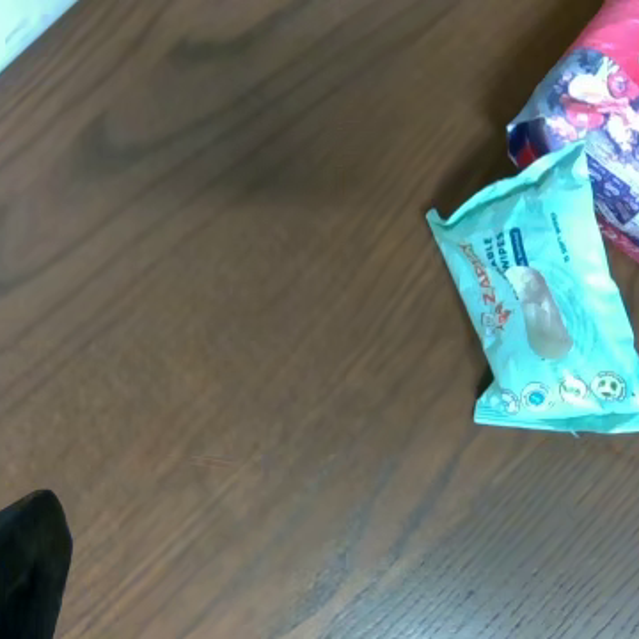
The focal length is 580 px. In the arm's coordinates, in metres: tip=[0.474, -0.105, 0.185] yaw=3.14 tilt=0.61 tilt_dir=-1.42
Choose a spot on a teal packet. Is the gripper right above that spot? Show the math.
Teal packet: pixel (517, 240)
Spot straight below the gripper: (384, 454)
Error right in the image ~ 0.060 m
Error up in the image ~ 0.094 m
Image right, in the arm's axes = (cos(yaw), sin(yaw)) = (cos(3.14), sin(3.14)) = (-1.000, 0.002)
Image up, in the arm's axes = (-sin(yaw), cos(yaw)) = (-0.002, -1.000)
Move = error right * image right + error up * image up = 0.060 * (-1.000, 0.002) + 0.094 * (-0.002, -1.000) = (-0.060, -0.094) m
Goal = tip + move = (0.474, -0.105) + (-0.060, -0.094) = (0.414, -0.199) m
Distance to move = sqrt((-0.060)**2 + (-0.094)**2) = 0.112 m
Lined up (within 0.02 m)? 0.112 >= 0.02, so no
